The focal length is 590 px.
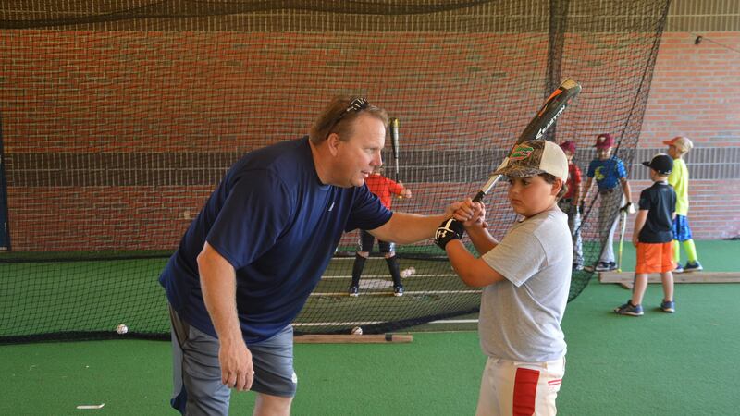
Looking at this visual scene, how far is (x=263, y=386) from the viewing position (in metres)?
2.56

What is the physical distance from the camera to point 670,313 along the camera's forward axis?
5586 mm

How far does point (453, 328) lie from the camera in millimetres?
5191

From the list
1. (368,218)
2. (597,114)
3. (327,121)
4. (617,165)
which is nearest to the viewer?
(327,121)

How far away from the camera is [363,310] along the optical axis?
18.9 ft

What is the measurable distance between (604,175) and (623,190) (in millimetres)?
293

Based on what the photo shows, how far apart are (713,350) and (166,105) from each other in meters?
7.36

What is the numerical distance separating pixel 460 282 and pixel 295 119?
3513 mm

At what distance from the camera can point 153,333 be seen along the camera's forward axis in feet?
16.4

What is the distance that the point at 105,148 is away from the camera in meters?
8.64

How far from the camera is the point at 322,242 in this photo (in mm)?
2439

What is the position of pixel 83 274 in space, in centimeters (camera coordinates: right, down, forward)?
(-361, 83, 739)

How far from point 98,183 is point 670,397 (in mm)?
7934

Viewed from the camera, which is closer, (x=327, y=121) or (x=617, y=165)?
(x=327, y=121)

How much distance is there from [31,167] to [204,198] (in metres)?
2.50

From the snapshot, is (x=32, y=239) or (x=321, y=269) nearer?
(x=321, y=269)

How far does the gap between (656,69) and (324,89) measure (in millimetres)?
5247

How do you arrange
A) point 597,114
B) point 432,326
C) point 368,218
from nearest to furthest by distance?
point 368,218, point 432,326, point 597,114

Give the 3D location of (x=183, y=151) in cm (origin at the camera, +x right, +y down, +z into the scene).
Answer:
(-276, -84, 867)

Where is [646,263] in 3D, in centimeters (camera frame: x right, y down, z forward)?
(259, 52, 550)

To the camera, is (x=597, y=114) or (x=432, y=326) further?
(x=597, y=114)

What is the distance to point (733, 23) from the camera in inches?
362

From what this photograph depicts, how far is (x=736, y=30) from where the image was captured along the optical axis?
9.23 meters
